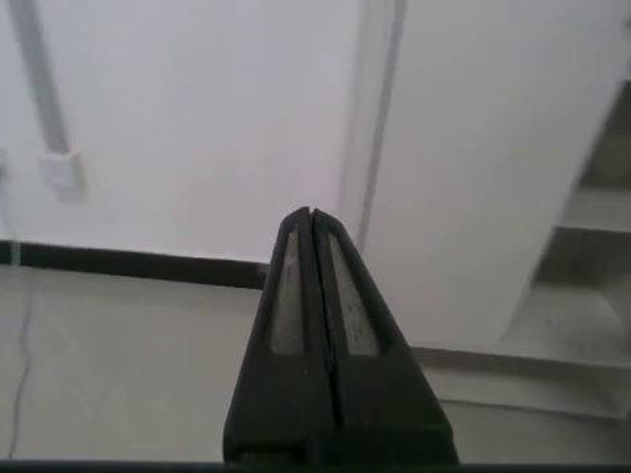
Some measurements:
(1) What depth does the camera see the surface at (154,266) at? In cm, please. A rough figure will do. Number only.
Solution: 80
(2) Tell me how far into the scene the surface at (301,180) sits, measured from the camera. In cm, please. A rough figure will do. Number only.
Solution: 72
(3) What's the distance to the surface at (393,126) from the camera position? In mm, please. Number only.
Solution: 434
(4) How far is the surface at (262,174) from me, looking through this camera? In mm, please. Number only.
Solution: 715
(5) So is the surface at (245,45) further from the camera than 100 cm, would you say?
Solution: no
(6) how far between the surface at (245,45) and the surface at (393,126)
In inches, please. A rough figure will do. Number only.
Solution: 12
